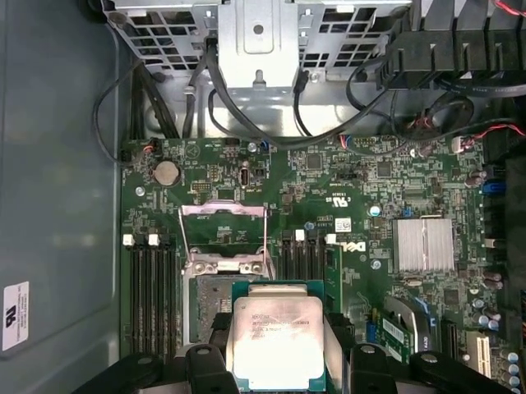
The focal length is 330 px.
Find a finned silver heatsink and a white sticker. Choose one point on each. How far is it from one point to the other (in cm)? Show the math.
Finned silver heatsink: at (422, 240), depth ≈ 25.6 cm
White sticker: at (15, 328), depth ≈ 15.9 cm
Difference across the image ≈ 25.1 cm
Depth difference = 25.6 - 15.9 = 9.7 cm
Straight-line distance = √(difference across the image² + depth difference²) = √(25.1² + 9.7²) = 26.9 cm
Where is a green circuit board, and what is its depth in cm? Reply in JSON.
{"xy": [324, 189], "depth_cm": 27.1}
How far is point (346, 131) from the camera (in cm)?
28.4
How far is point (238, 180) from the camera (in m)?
0.27
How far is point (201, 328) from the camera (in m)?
0.26
